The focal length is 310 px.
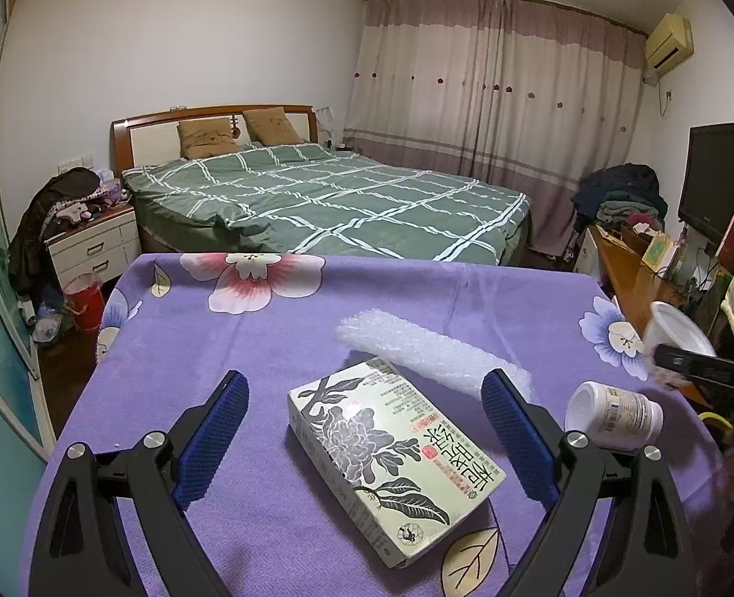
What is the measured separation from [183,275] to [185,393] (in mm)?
167

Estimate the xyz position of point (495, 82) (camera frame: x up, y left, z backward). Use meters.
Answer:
(2.001, -1.214, -2.185)

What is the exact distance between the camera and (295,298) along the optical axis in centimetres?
31.4

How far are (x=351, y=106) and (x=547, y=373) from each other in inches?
141.00

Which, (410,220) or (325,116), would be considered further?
(325,116)

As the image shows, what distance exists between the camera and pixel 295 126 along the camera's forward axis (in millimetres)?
2499

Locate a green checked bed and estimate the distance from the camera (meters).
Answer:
(334, 208), 1.162 meters

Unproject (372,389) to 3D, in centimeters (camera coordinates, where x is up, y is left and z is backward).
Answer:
(-5.5, -0.3, -18.3)

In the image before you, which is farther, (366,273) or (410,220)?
(410,220)

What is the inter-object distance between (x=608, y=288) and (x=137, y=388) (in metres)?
1.47

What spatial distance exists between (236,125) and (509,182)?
2428mm

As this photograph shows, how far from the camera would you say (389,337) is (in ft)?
0.72

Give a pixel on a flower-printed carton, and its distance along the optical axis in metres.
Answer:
[394,460], 0.143 metres

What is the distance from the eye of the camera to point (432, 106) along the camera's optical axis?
2624 millimetres

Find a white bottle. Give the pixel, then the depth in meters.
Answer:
(614, 415), 0.154 meters

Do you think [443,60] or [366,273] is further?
[443,60]

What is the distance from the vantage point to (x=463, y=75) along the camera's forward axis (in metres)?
2.32

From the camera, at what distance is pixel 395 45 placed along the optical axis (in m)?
2.46

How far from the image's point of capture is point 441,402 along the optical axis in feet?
0.71

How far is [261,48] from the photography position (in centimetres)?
187.2
